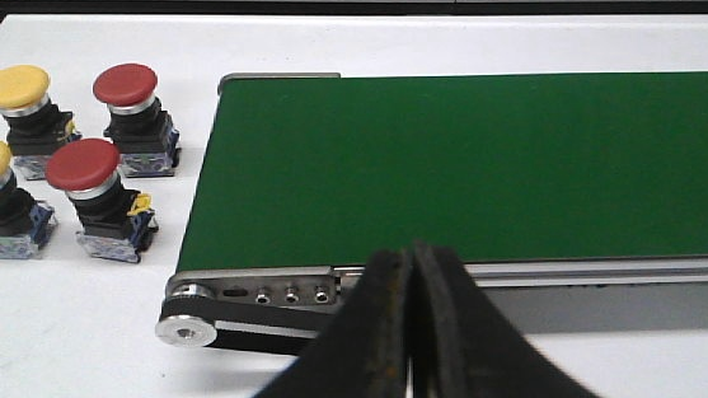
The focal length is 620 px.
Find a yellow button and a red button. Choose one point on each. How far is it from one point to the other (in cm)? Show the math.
Yellow button: pixel (23, 84), depth ≈ 38.9 cm
Red button: pixel (125, 84), depth ≈ 39.2 cm
Difference across the image ≈ 6.1 cm
Depth difference = 39.2 − 38.9 = 0.3 cm
Straight-line distance = √(difference across the image² + depth difference²) = √(6.1² + 0.3²) = 6.1 cm
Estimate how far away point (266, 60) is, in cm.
53.7
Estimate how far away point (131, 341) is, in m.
0.350
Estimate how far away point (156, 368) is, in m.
0.340
